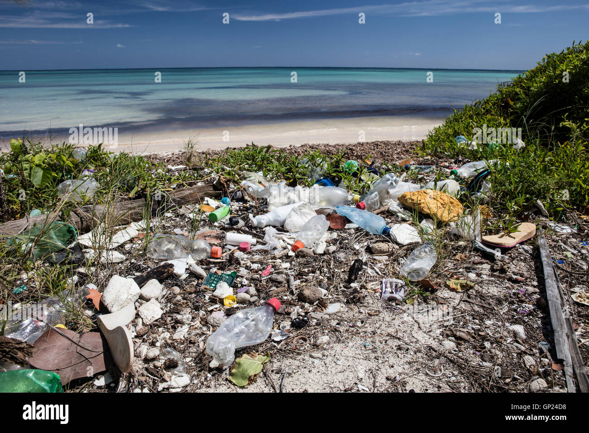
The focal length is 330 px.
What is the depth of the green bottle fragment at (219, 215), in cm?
310.0
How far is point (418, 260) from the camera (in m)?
2.28
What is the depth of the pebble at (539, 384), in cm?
145.0
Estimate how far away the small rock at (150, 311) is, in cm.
193.1
